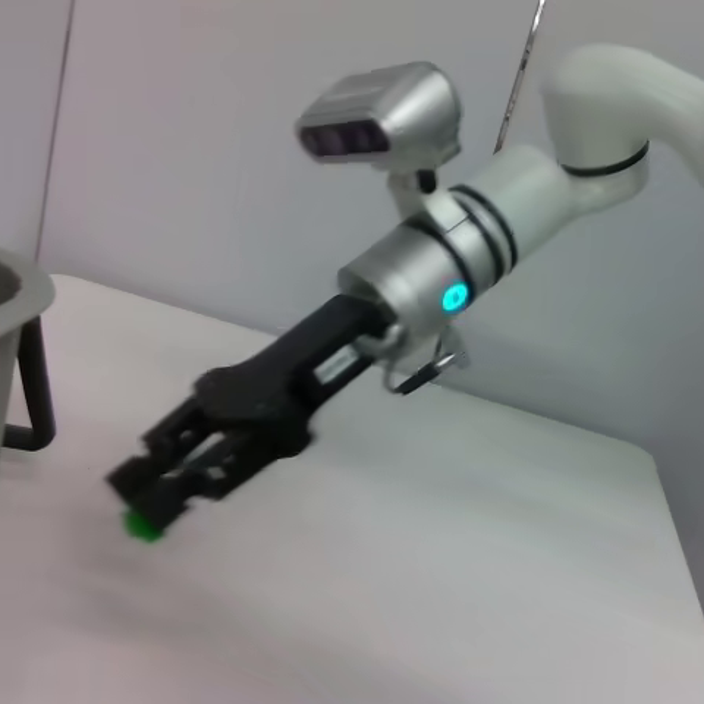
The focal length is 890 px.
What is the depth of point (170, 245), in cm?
81.7
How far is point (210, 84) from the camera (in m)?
0.78
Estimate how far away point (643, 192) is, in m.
0.78
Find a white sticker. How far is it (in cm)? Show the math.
Location: (333, 367)
Endpoints: (318, 379), (354, 349)
Size in pixels = sqrt((354 - 318)**2 + (379 - 349)**2) = 47 px
Actual size ~ 2.2 cm
Distance = focal length * actual size / size in pixels = 890 * 2.2 / 47 = 41.7 cm
